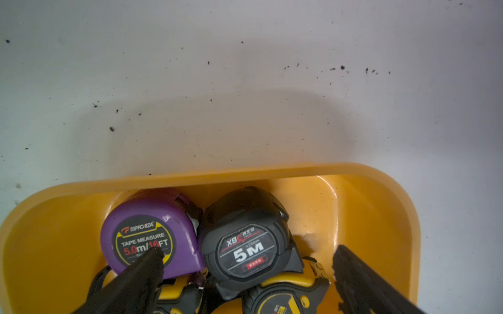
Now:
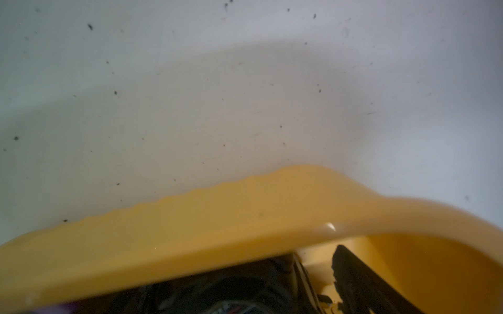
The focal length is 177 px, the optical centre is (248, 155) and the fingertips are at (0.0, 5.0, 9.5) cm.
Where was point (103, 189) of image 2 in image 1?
[182, 158]
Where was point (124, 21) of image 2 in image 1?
[228, 64]
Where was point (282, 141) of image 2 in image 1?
[302, 148]
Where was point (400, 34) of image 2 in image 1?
[375, 101]
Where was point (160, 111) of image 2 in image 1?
[233, 116]
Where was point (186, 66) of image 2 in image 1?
[255, 94]
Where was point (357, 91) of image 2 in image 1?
[348, 128]
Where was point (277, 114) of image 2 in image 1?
[301, 132]
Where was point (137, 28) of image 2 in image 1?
[234, 69]
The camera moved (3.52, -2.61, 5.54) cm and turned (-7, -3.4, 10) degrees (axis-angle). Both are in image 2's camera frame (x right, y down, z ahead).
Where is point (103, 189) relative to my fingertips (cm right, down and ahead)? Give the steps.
Same point in image 1: (182, 158)
Lens distortion: small
Without the rotation = (182, 158) rotated by (7, 3.4, -10) degrees = (193, 147)
Disparity in x = 193 - 103 = 90 px
Pixels from centre = 193 - 248 = -55 px
Depth = (focal length * move right - pixels from centre * move ahead) / disparity = (177 * 3.52 - (-55) * 5.54) / 90 = (623.04 - (-304.7)) / 90 = 927.74 / 90 = 10.3 cm
Right of the camera = (x - centre x) * depth / focal length = (103 - 248) * 10.3 / 177 = -8.4 cm
Down from the camera = (y - centre y) * depth / focal length = (189 - 155) * 10.3 / 177 = 2.0 cm
Offset = (right, down, depth) - fingertips = (-8.4, 2.0, 10.3) - (0.0, 5.0, 9.5) = (-8.4, -3.0, 0.8) cm
Would closing now pinch that exact spot? no
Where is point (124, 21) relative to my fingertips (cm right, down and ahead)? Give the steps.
Same point in image 1: (228, 64)
Lens distortion: small
Without the rotation = (228, 64) rotated by (7, 3.4, -10) degrees = (219, 40)
Disparity in x = 219 - 124 = 95 px
Pixels from centre = 219 - 248 = -29 px
Depth = (focal length * move right - pixels from centre * move ahead) / disparity = (177 * 3.52 - (-29) * 5.54) / 95 = (623.04 - (-160.66)) / 95 = 783.7 / 95 = 8.2 cm
Right of the camera: about -5.8 cm
Down from the camera: about -5.9 cm
Offset = (right, down, depth) - fingertips = (-5.8, -5.9, 8.2) - (0.0, 5.0, 9.5) = (-5.8, -10.9, -1.3) cm
Would closing now pinch that exact spot? no
